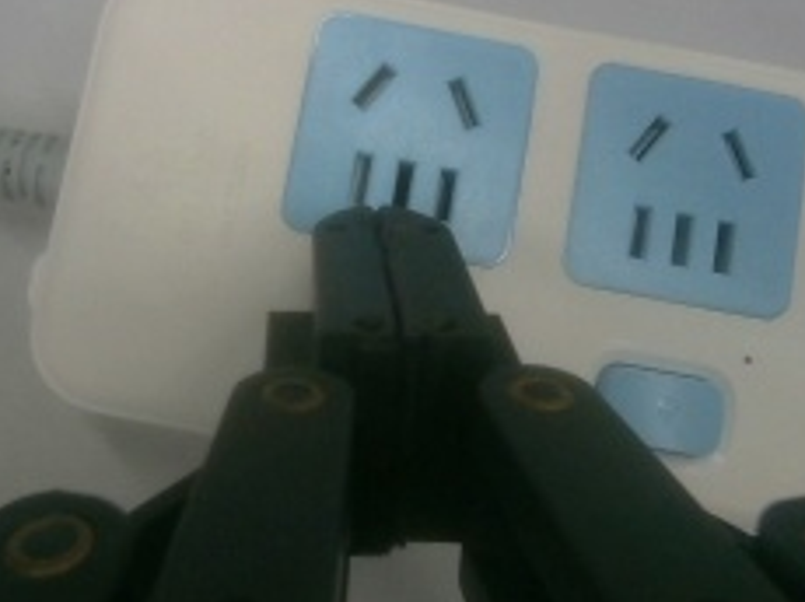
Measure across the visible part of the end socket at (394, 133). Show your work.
Physical span: about 3.5 cm
Edges: (297, 115), (524, 159)
Span in pixels = sqrt((524 - 297)^2 + (159 - 115)^2) = 231 px
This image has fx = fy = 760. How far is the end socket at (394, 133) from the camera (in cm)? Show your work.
Distance from the camera = focal length * physical span / span in pixels = 760 * 3.5 / 231 = 11.5 cm
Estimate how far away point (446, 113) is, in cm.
11.5
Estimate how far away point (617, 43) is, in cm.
11.7
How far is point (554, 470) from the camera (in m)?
0.061
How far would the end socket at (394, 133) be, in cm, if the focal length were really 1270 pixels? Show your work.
Distance from the camera = focal length * physical span / span in pixels = 1270 * 3.5 / 231 = 19.2 cm
